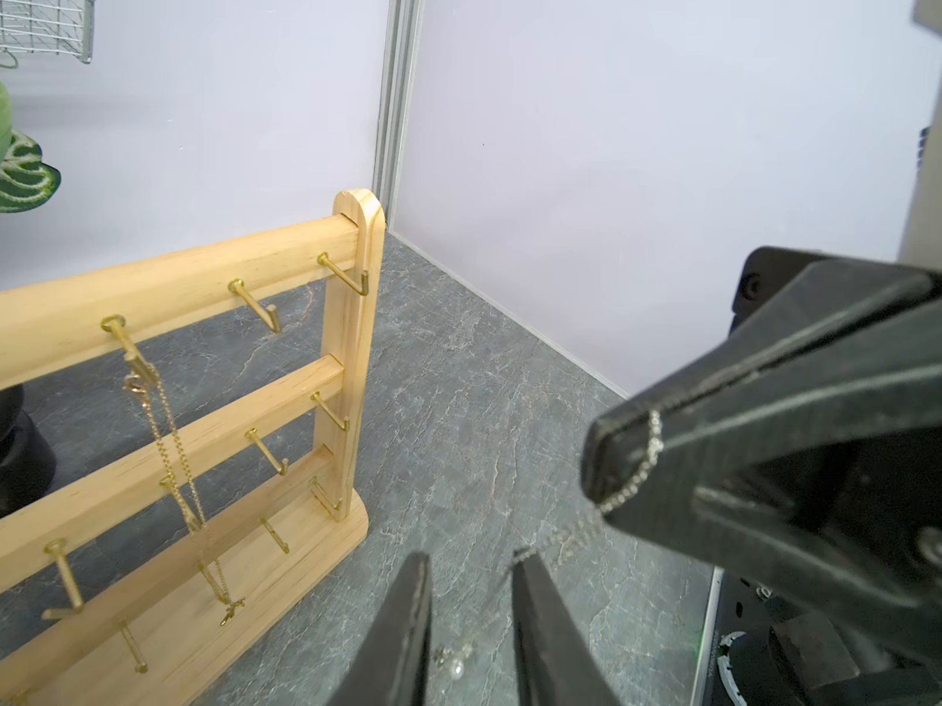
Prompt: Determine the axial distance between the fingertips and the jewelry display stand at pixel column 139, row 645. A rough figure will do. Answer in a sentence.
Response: Projected onto the approach axis, the distance from the fingertips to the jewelry display stand at pixel column 139, row 645 comes to 9cm.

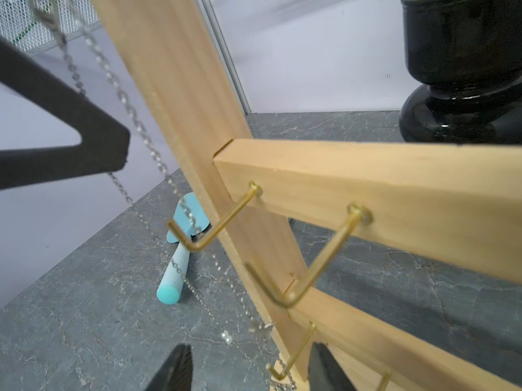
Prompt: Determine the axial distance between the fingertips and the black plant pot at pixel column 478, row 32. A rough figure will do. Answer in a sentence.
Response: Projected onto the approach axis, the distance from the fingertips to the black plant pot at pixel column 478, row 32 comes to 13cm.

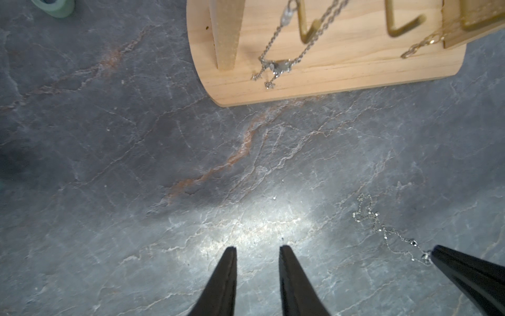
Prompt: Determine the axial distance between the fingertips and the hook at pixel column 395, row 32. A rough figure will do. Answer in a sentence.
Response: Projected onto the approach axis, the distance from the fingertips to the hook at pixel column 395, row 32 comes to 12cm.

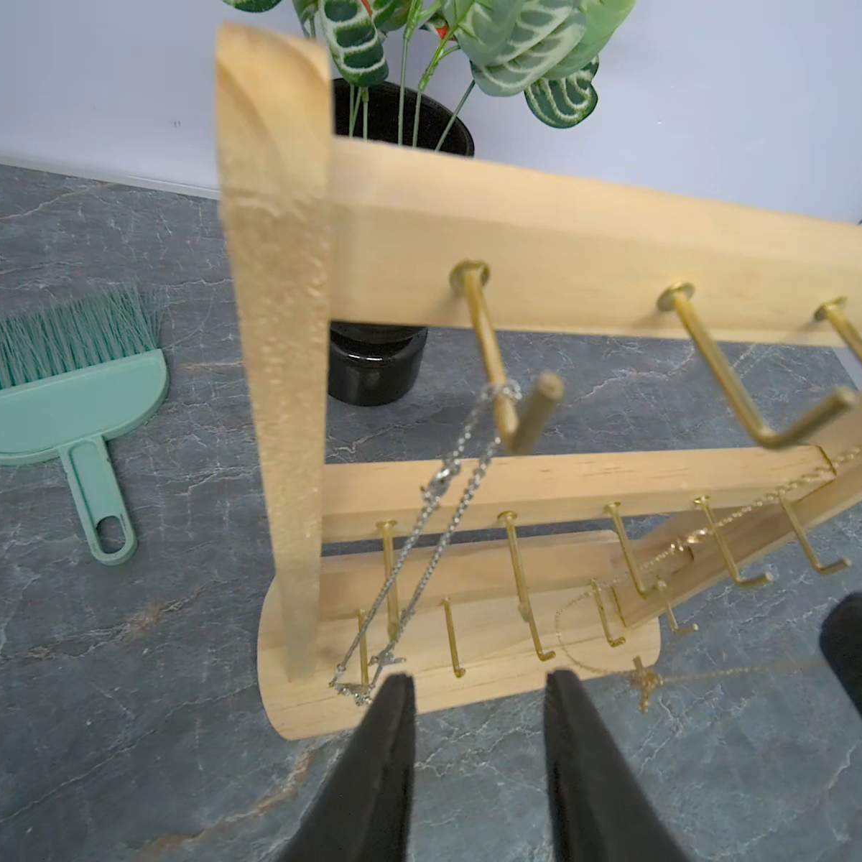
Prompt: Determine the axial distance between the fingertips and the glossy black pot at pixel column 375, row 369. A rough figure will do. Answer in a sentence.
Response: Projected onto the approach axis, the distance from the fingertips to the glossy black pot at pixel column 375, row 369 comes to 26cm.

